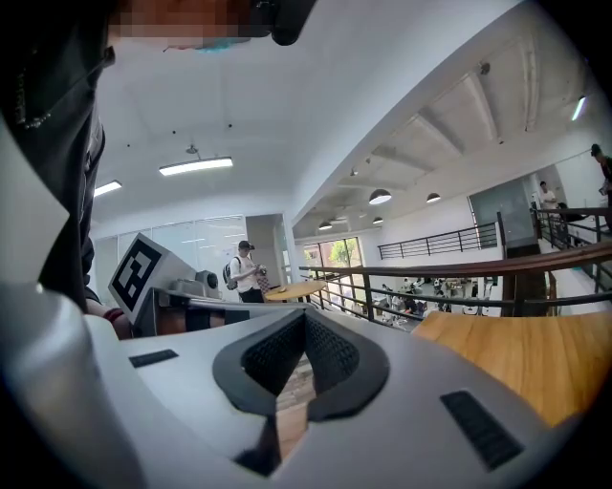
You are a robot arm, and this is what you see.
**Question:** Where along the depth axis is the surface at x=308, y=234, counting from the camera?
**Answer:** Around 598.9 centimeters

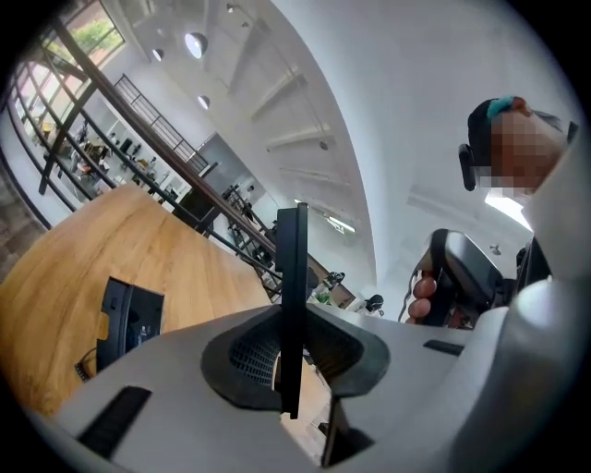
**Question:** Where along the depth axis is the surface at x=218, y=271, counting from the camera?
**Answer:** Around 65.9 centimeters

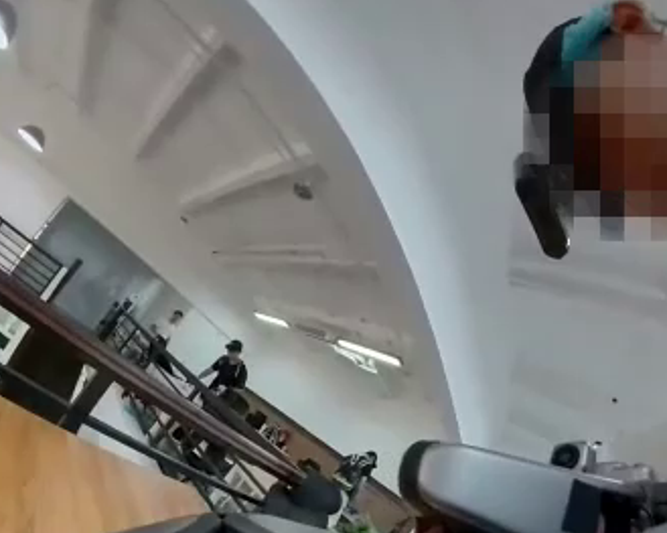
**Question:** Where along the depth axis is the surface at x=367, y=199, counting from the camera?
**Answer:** Around 145.2 centimeters

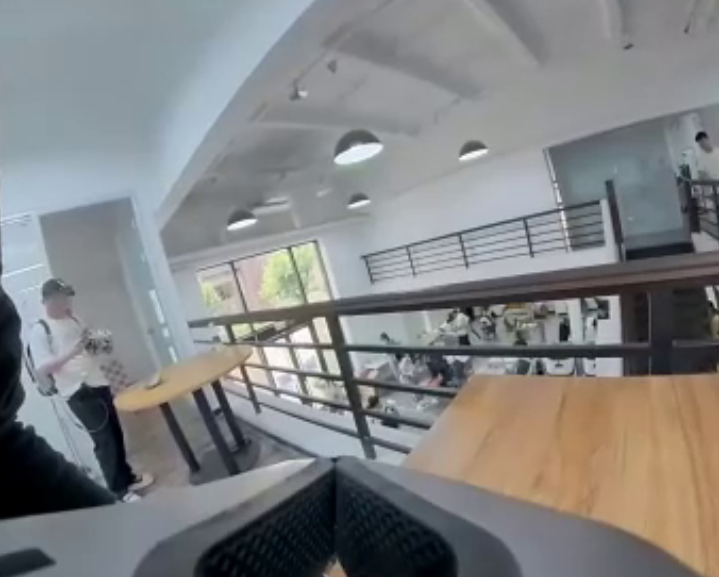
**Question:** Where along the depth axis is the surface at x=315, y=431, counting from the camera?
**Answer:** Around 195.0 centimeters

